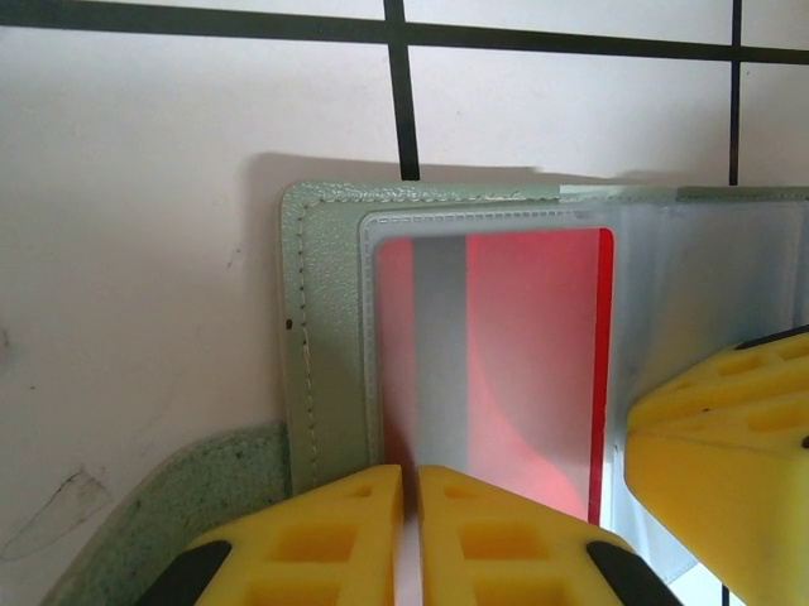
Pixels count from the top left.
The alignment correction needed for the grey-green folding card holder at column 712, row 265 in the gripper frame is 8.0 cm to the right and 2.4 cm up.
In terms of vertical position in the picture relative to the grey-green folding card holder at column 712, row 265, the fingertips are further down.
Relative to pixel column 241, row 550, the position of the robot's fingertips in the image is higher.
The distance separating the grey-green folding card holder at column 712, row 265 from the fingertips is 9.9 cm.
